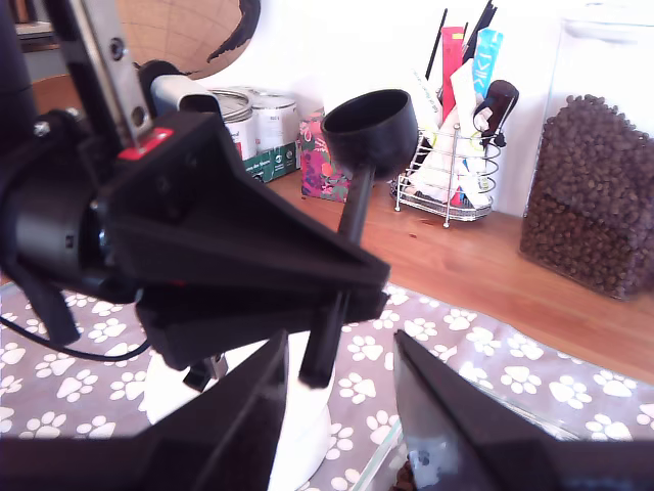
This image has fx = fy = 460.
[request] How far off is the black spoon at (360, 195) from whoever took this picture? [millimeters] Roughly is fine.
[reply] approx. 197 millimeters
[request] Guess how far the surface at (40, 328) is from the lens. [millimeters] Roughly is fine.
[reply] approx. 467 millimeters
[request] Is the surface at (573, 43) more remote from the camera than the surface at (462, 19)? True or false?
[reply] false
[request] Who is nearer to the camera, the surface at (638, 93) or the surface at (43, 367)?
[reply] the surface at (43, 367)
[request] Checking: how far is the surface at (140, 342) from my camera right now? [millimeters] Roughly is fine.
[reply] approx. 449 millimeters
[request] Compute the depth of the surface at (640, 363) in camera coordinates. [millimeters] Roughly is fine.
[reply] approx. 422 millimeters
